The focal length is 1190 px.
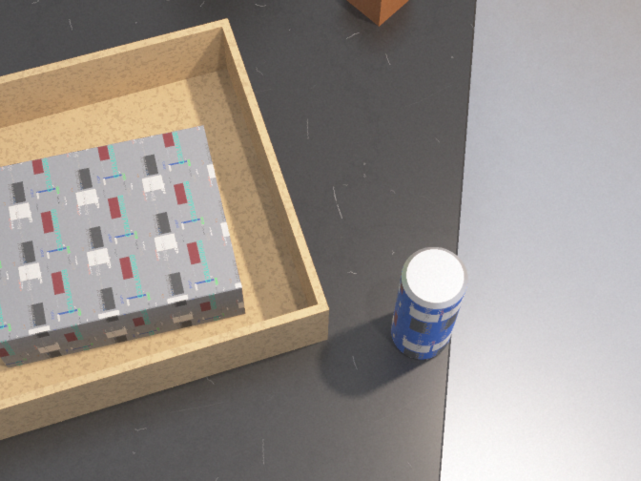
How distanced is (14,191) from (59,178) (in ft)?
0.13

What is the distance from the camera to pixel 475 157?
7.001 feet

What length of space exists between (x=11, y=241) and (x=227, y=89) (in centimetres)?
26.4

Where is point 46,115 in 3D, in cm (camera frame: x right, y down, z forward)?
(-26.0, -11.8, 114.0)

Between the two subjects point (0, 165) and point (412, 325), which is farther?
point (0, 165)

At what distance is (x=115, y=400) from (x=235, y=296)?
13.5 cm

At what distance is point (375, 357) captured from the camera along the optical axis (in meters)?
1.05

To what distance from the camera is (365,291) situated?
1075 millimetres

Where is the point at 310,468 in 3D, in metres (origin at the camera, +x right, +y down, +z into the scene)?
(-0.008, 0.192, 1.010)

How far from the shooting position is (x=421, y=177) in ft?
3.68

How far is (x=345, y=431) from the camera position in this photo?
1.02m

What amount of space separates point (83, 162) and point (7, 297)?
5.37 inches

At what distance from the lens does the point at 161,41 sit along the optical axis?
1091 mm

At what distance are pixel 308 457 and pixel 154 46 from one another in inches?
15.58

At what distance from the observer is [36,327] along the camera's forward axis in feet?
3.24

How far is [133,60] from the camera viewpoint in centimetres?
110.3

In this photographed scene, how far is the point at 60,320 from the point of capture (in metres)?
0.99

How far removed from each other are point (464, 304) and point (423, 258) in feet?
3.59

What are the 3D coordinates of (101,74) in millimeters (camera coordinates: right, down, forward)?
(-202, -153, 1107)
